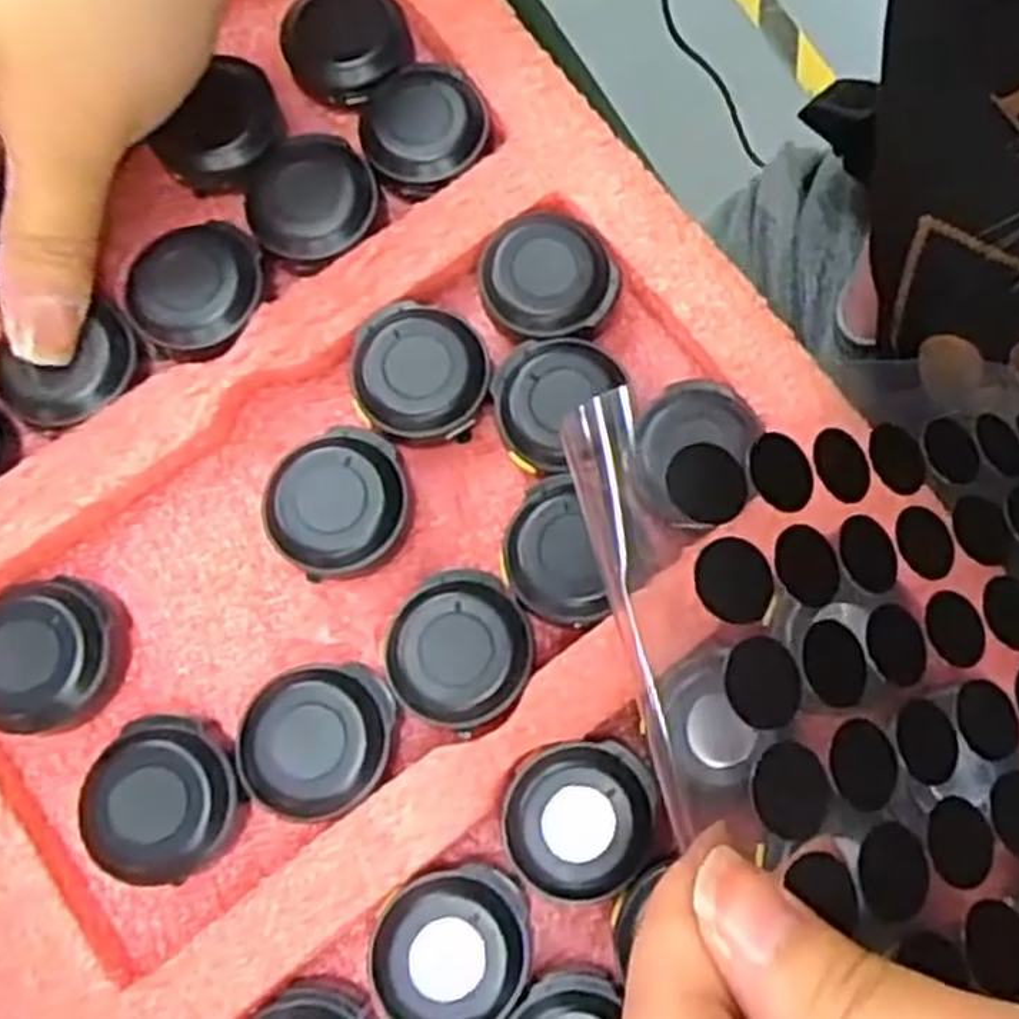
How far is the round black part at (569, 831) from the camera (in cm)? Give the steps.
Edges: (579, 741), (579, 902)
Real span ≈ 3.1 cm
Span in pixels = 902 - 741 = 161 px
Focal length ≈ 1020 px
Distance from the camera = focal length × real span / span in pixels = 1020 × 3.1 / 161 = 19.6 cm
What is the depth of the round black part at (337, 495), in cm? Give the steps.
Edges: (339, 430), (338, 578)
Real span ≈ 3.1 cm
Span in pixels = √((339 - 338)² + (578 - 430)²) = 148 px
Distance from the camera = focal length × real span / span in pixels = 1020 × 3.1 / 148 = 21.4 cm
